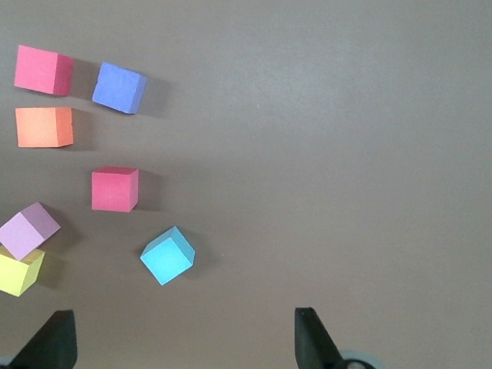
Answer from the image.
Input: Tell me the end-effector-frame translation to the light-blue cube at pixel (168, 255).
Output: 52 millimetres left, 112 millimetres down, 415 millimetres forward
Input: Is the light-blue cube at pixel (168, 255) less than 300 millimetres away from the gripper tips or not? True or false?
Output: False
